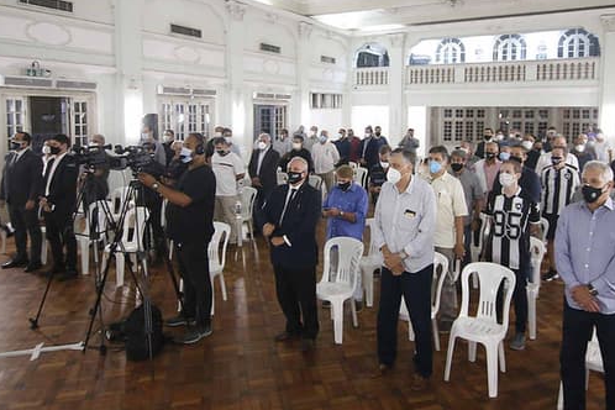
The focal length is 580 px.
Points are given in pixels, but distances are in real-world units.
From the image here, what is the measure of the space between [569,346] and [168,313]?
3558 mm

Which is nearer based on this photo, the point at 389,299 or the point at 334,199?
the point at 389,299

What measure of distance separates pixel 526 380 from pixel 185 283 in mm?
2816

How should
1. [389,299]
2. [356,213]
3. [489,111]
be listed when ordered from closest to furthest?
[389,299], [356,213], [489,111]

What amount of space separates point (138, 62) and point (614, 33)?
37.7ft

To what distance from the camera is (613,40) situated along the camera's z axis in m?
14.3

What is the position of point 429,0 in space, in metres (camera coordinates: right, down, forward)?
(2.99, -5.01, 14.08)

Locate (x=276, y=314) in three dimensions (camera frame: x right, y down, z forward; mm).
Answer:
(-285, 999, 5258)

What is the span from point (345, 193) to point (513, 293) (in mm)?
1642

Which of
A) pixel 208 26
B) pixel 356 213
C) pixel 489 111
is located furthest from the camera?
pixel 489 111

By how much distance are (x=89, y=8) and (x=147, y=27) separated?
4.25 ft

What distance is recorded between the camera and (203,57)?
12744mm

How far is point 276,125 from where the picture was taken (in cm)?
1507

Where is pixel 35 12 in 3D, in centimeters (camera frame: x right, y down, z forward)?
(-432, -305, 951)

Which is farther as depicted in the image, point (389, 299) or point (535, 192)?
point (535, 192)

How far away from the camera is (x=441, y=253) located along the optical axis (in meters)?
4.53

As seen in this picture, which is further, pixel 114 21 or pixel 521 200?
pixel 114 21

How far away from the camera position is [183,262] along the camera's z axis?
4589 mm

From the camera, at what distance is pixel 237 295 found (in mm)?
5813

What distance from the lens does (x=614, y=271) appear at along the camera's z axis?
9.32 ft

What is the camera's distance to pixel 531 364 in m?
4.06

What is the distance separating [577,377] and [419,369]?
105 centimetres

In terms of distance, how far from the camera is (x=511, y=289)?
3.74 m
